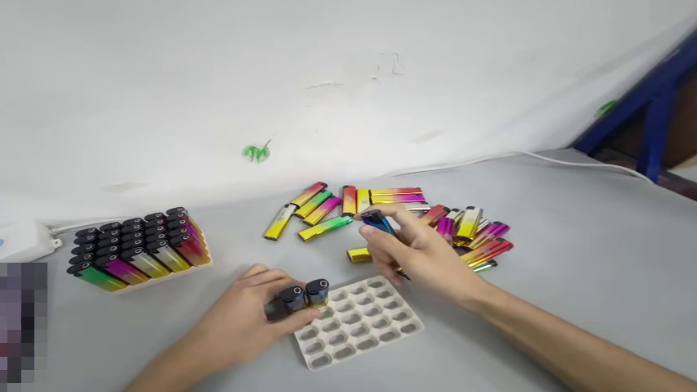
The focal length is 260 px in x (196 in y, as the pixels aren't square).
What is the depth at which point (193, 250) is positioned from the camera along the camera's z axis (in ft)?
0.853

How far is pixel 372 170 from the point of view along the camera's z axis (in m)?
0.464

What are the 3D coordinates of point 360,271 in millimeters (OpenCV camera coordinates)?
(12, 122, 320)

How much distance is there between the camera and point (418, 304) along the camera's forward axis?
293 millimetres

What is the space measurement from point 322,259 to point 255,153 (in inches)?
8.27

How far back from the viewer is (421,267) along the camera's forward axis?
23.2 centimetres

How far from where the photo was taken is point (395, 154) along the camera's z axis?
462 millimetres

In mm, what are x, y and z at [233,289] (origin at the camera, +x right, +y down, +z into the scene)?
(-110, 118, 229)

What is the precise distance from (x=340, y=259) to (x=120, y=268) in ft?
0.788

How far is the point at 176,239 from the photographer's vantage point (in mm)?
238

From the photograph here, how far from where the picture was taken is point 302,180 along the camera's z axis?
0.428 m

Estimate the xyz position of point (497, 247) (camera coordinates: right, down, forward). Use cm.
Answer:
(17.3, 8.3, 35.1)

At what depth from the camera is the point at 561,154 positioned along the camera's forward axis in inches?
24.74

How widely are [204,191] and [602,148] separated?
784 millimetres

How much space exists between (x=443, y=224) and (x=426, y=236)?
0.436ft

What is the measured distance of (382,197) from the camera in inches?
16.79
